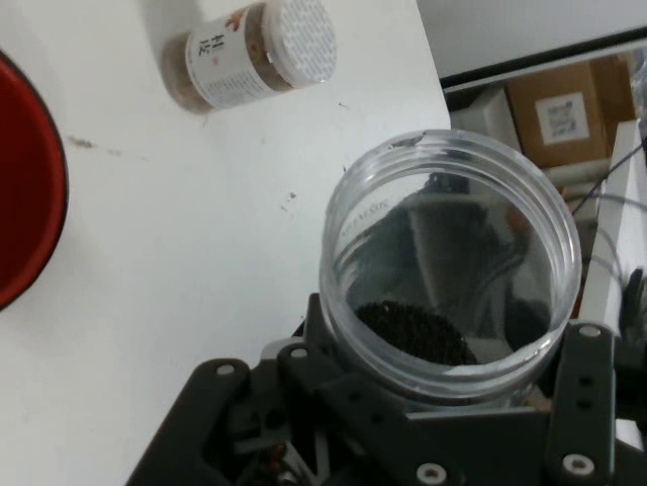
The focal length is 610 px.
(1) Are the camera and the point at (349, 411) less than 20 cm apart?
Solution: yep
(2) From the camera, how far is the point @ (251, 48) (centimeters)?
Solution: 41.2 cm
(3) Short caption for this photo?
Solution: Robot gripper holding a clear jar
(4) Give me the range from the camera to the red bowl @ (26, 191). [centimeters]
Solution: 32.3 cm
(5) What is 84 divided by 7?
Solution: 84 divided by 7 is 12.
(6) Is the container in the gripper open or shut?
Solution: Open
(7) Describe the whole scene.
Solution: A black gripper holds a clear, open container with some dark granular material inside, near the edge of a white table. A labelled container with a pale lid lies on the table, and part of a round red object with a dark rim shows at the left. Beyond the table edge there are a cardboard box and some cables.
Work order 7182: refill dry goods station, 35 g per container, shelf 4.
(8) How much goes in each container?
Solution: Each container gets 35 g.
